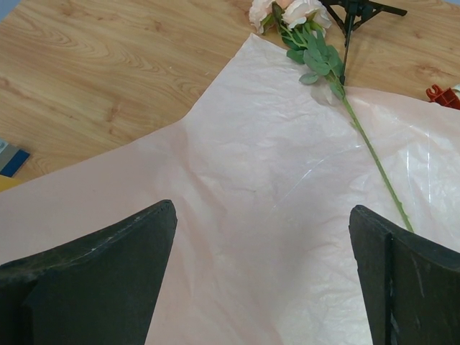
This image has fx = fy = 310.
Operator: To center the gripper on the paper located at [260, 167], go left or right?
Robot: left
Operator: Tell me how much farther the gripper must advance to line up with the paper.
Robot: 19.9 centimeters
